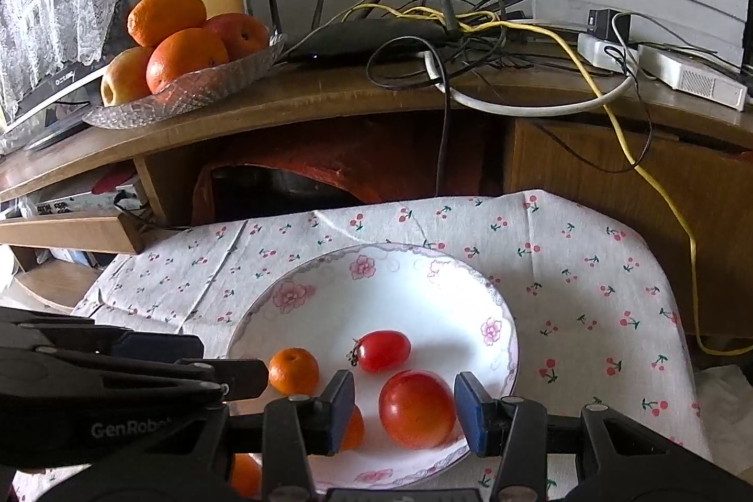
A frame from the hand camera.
Query: Looking from the camera, where would a wedge on the large round tomato @ 417,409 stop it from drifting sideways into the mandarin @ 294,370, right or left?
Result: Left.
Query: Would a gripper entering from the left border of the photo reach the cherry-print cloth @ 583,267 sooner than one entering from the right border?
Result: No.
